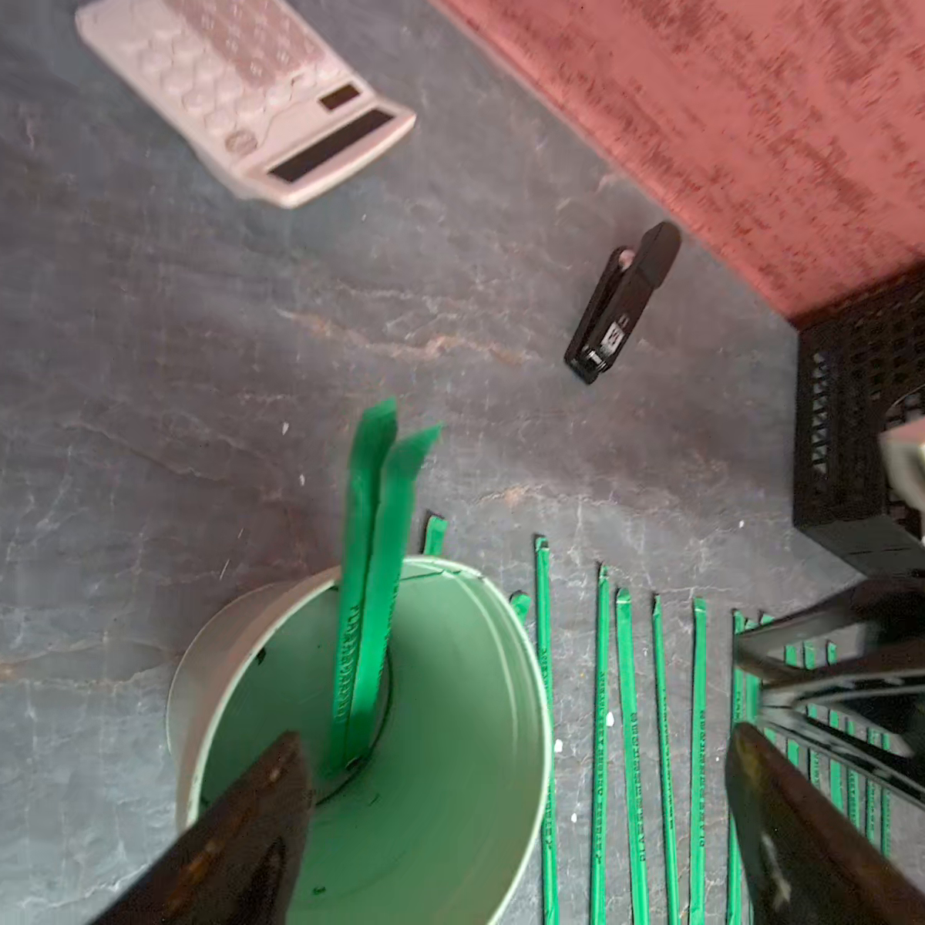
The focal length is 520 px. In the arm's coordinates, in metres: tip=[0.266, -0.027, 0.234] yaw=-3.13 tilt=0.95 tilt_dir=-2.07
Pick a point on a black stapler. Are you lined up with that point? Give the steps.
Black stapler: pixel (638, 267)
Going straight down, the gripper lands at: (334, 700)
Offset right in the picture ≈ 0.225 m
Offset up in the picture ≈ 0.293 m
Picture right, in the arm's axes = (cos(yaw), sin(yaw)) = (cos(-3.13), sin(-3.13)) = (-1.000, -0.012)
Picture up, in the arm's axes = (-sin(yaw), cos(yaw)) = (0.012, -1.000)
Move = offset right × picture right + offset up × picture up = 0.225 × (-1.000, -0.012) + 0.293 × (0.012, -1.000) = (-0.221, -0.296) m
New position = tip + move = (0.266, -0.027) + (-0.221, -0.296) = (0.045, -0.323) m
Distance to move = √((-0.221)² + (-0.296)²) = 0.369 m
Lined up (within 0.02 m)? 0.369 ≥ 0.02, so no
